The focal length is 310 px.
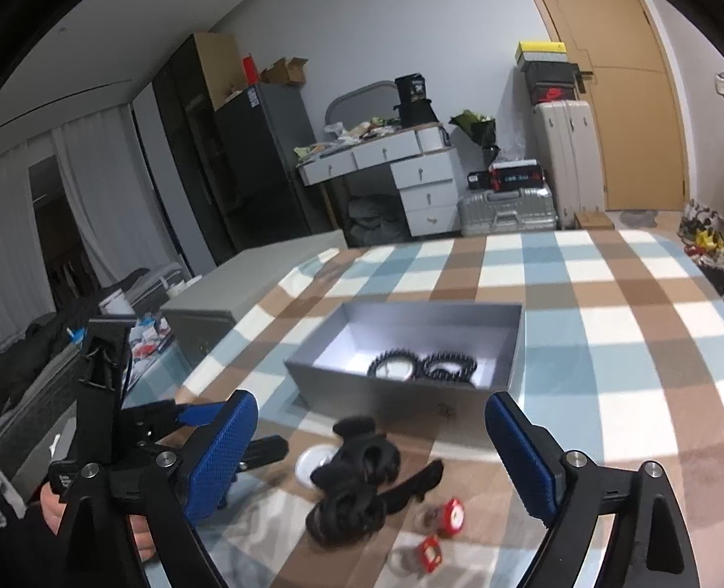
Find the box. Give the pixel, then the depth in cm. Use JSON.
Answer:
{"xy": [315, 371], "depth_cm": 23.2}

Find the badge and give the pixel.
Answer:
(315, 462)

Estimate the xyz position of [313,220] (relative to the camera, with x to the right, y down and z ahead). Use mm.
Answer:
(-346, -520, 2107)

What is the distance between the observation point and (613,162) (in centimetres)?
138.2

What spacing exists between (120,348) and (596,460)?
0.29 meters

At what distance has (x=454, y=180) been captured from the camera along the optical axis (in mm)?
1555

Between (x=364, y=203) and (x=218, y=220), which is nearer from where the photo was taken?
(x=364, y=203)

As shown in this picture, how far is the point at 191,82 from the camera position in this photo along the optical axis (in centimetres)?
185.6

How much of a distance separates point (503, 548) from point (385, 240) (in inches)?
76.45

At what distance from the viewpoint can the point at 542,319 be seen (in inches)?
11.22

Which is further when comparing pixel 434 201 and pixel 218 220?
pixel 218 220

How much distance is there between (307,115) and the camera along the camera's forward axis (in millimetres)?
2114

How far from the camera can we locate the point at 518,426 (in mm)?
79

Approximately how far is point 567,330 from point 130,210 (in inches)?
144.21

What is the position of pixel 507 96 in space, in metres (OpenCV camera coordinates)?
(0.918, -1.287, 1.509)

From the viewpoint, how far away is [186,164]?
232.6 cm

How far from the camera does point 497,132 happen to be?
5.480 ft

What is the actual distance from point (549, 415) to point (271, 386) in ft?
0.94

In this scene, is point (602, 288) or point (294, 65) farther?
point (294, 65)
